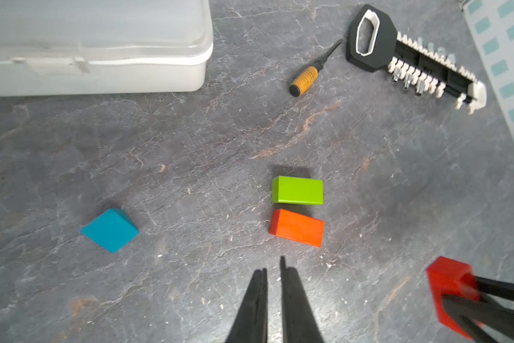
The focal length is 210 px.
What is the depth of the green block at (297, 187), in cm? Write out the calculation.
True size ≈ 3.0 cm
Edges: (297, 203), (298, 178)
Size in the image = √((298 − 297)² + (203 − 178)²) = 25 px
Depth = focal length × true size / size in the image = 210 × 3.0 / 25 = 25.2 cm
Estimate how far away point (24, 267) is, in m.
0.196
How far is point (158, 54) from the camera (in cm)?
19.8
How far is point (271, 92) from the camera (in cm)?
31.6
